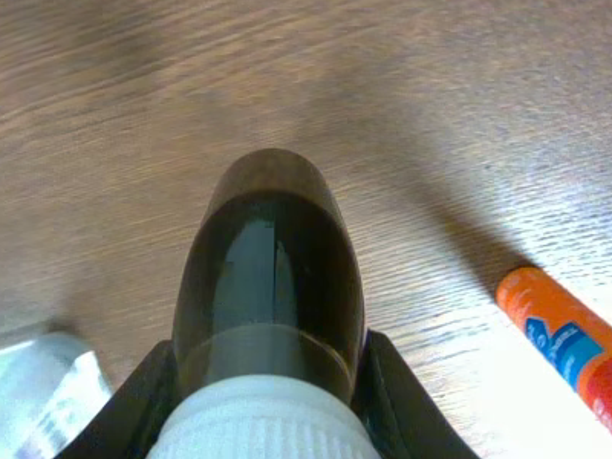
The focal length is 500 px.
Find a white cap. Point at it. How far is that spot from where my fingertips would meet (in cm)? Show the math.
Where the fingertips would meet: at (243, 366), depth ≈ 9.5 cm
White cap: at (260, 416), depth ≈ 6.0 cm
Forward = object depth - fingertip depth = 6.0 - 9.5 = -3.5 cm
Right of the fingertips ≈ 0.2 cm
Down from the fingertips ≈ -0.6 cm
Distance = √(forward² + right² + down²) = √((-3.5)² + 0.2² + (-0.6)²) = 3.6 cm
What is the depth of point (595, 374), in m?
0.170
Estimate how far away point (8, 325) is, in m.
0.266
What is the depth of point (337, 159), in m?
0.231
